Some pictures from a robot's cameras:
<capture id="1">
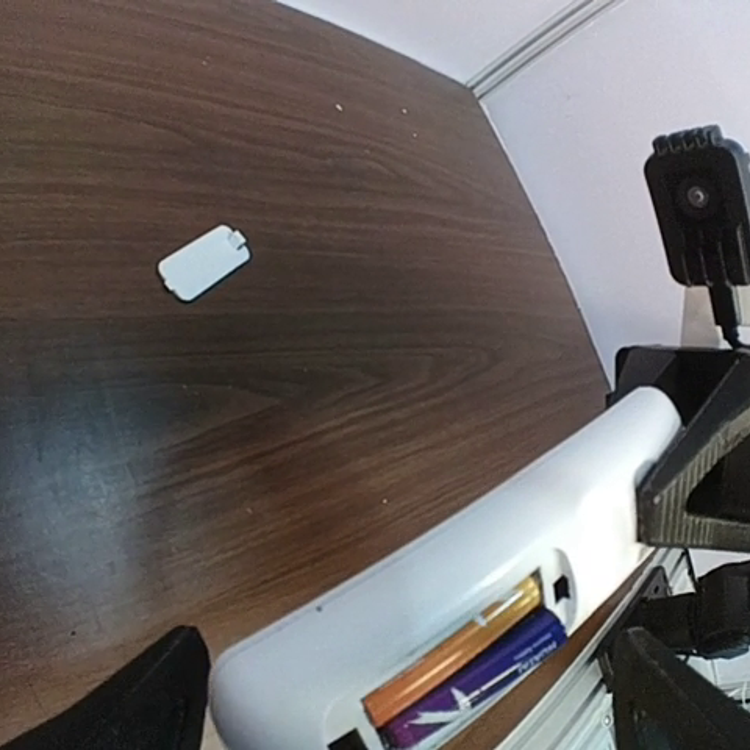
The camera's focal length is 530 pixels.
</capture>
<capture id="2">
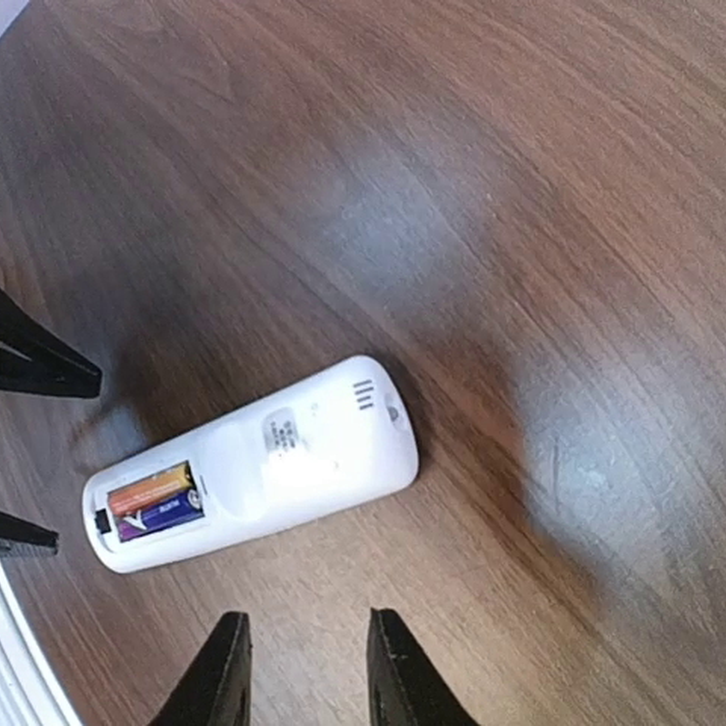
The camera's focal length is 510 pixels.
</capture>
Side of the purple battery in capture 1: right.
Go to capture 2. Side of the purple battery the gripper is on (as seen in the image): right
